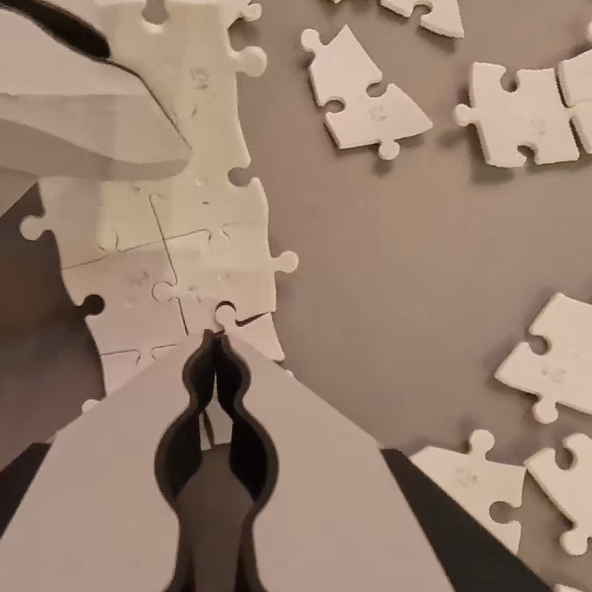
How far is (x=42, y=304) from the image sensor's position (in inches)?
6.25

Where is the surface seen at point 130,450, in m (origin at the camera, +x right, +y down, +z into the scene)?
(-0.028, 0.026, 0.088)

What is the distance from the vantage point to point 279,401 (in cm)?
10.6

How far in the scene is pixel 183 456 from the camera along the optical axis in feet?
0.32

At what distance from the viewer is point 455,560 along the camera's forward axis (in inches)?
2.94

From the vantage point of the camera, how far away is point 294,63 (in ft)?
0.62

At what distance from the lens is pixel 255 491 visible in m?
0.10

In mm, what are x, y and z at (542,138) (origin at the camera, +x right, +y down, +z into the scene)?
(65, -39, 177)

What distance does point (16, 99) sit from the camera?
10.3 cm

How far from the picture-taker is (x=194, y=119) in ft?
0.44

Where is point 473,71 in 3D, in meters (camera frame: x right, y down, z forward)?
(0.046, -0.058, 0.180)

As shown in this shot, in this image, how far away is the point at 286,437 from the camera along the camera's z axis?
0.10 meters
